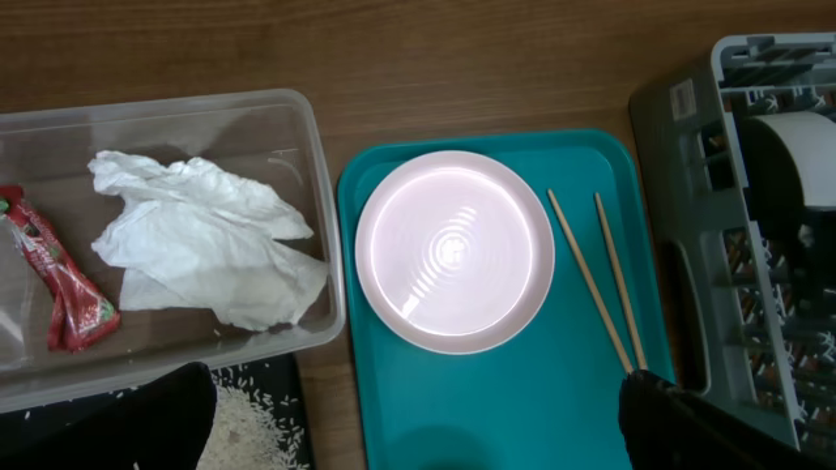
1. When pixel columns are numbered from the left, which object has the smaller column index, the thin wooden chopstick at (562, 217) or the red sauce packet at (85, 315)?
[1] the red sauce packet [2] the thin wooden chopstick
1
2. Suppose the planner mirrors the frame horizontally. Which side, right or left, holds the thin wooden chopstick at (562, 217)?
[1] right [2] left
2
